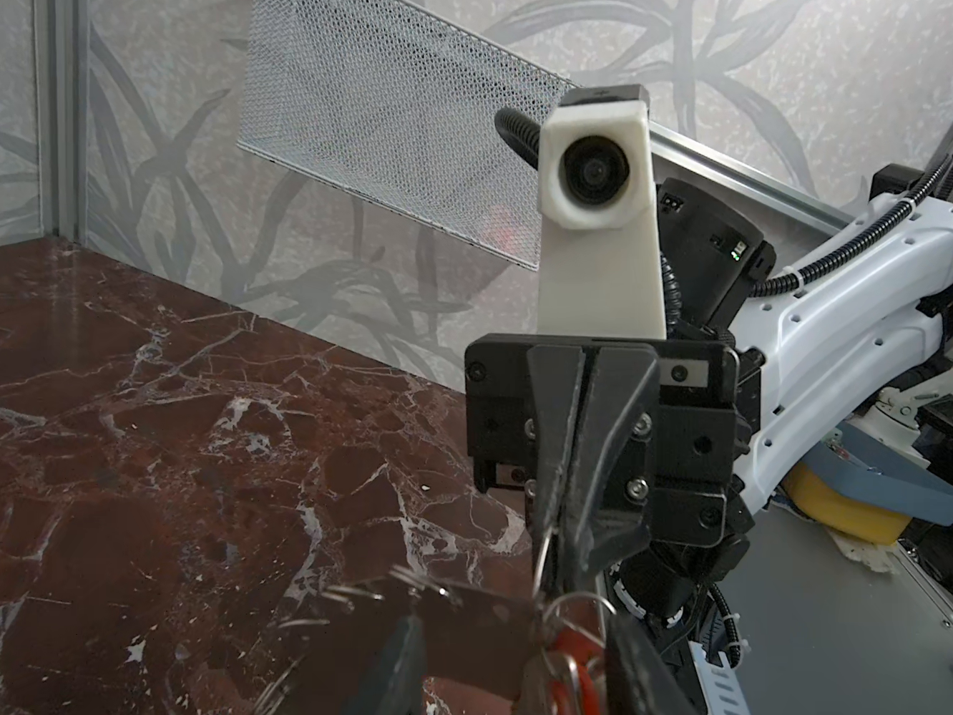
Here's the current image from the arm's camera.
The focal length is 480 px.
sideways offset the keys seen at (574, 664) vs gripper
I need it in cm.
Right 1.3 cm.

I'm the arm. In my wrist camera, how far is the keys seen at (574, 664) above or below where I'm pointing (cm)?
Down 0.8 cm.

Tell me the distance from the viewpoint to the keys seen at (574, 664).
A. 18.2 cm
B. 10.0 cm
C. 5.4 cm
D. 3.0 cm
B

